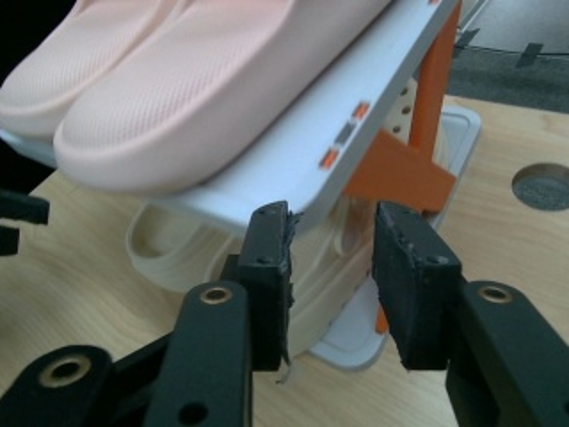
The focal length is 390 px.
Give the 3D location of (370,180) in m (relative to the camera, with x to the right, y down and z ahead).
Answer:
(0.042, -0.016, 0.184)

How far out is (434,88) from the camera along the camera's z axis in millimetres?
208

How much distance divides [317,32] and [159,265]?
0.686ft

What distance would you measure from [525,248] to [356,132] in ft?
0.662

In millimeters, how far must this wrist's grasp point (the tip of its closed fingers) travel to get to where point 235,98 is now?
70

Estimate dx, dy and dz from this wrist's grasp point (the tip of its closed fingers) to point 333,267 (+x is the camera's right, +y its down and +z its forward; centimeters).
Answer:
(1.8, 2.8, 13.6)

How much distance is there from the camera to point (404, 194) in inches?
8.80

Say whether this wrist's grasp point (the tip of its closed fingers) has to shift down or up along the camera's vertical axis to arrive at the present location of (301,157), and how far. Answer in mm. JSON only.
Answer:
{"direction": "up", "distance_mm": 28}

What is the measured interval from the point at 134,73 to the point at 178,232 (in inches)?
7.38

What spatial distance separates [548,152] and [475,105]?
86mm

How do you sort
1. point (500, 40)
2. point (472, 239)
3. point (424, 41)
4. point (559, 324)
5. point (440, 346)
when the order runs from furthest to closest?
point (500, 40) > point (472, 239) > point (559, 324) > point (424, 41) > point (440, 346)

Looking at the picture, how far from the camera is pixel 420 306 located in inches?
2.88

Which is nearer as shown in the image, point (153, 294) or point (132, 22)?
point (132, 22)

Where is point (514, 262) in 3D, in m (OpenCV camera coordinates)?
(0.164, 0.035, 0.267)

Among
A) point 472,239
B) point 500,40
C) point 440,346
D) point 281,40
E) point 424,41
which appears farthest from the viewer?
point 500,40

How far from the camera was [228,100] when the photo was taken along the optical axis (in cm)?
14.7

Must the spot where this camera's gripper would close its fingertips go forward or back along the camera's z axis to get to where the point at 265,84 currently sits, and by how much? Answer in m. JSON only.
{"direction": "forward", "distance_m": 0.041}

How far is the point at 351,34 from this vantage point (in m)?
0.172

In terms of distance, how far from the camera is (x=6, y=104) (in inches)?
8.17

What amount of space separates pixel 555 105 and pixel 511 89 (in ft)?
0.501

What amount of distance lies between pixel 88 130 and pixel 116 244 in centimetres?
28.4

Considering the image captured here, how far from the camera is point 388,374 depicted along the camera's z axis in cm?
25.1

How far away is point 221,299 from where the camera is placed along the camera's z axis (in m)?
0.069

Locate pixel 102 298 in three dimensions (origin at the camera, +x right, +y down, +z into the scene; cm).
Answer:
(-17.3, 8.0, 37.4)

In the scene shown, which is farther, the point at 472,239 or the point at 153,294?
the point at 153,294

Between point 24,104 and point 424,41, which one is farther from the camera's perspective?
point 24,104

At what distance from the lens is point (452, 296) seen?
0.072 metres
